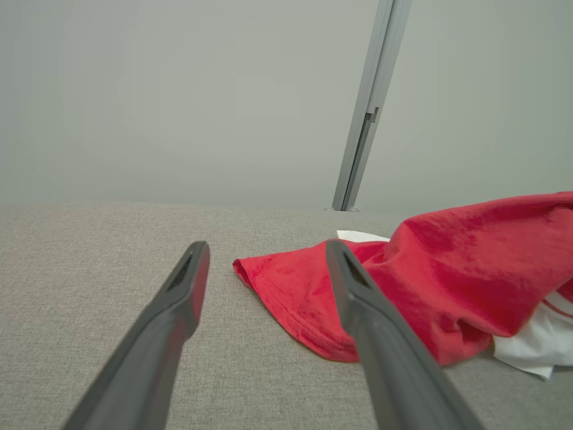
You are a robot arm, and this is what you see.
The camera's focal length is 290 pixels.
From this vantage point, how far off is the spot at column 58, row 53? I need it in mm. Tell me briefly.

542 mm, roughly.

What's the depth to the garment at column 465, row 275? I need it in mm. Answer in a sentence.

The garment at column 465, row 275 sits about 235 mm away.

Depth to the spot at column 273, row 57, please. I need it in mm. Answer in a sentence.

It's 604 mm away.

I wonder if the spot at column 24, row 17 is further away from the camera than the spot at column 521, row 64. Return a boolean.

False

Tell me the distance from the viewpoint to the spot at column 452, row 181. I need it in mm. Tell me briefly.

805 mm.

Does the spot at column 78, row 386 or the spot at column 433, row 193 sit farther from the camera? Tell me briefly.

The spot at column 433, row 193, I'd say.

